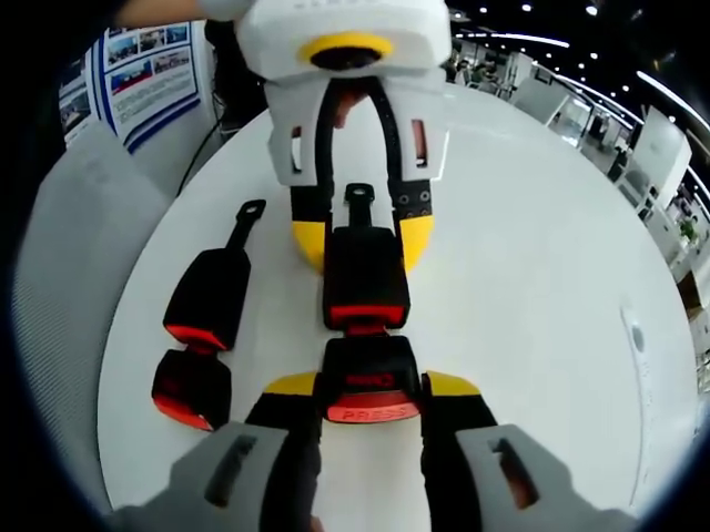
Q: I want to know how far the surface at (x=427, y=159) is from the surface at (x=293, y=93). In centimeters, please.
A: 8.0
Q: camera to the surface at (x=311, y=347) distance pls
In centimeters, please.
A: 14.1
Q: What's the distance to the surface at (x=372, y=371) from the camera position in centimeters?
A: 10.7
